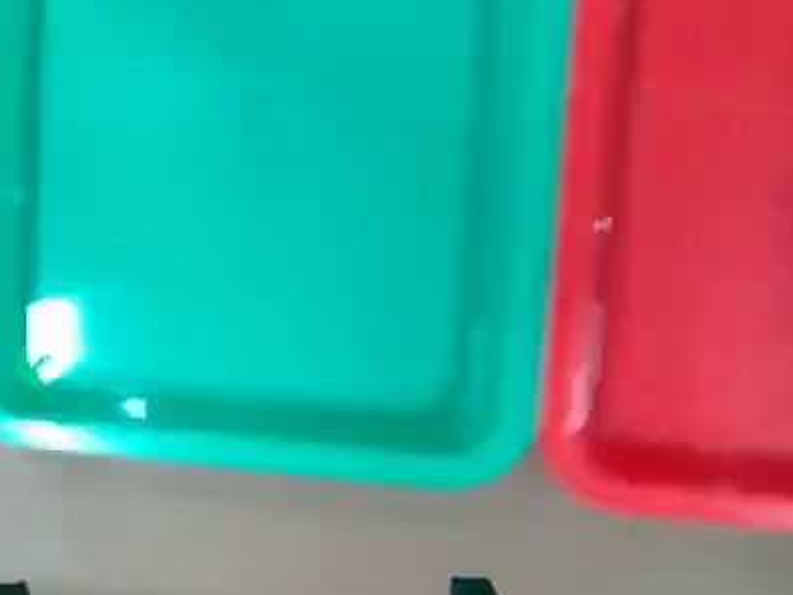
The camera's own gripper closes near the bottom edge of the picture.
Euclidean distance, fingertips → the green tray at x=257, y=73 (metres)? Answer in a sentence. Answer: Right now, the green tray at x=257, y=73 is 0.253 meters from the gripper tips.
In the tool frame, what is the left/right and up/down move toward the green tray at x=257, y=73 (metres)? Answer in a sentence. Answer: In the end effector's frame, pointing the fingers straight at the green tray at x=257, y=73 calls for a shift of 0.007 meters to the left and 0.141 meters up.
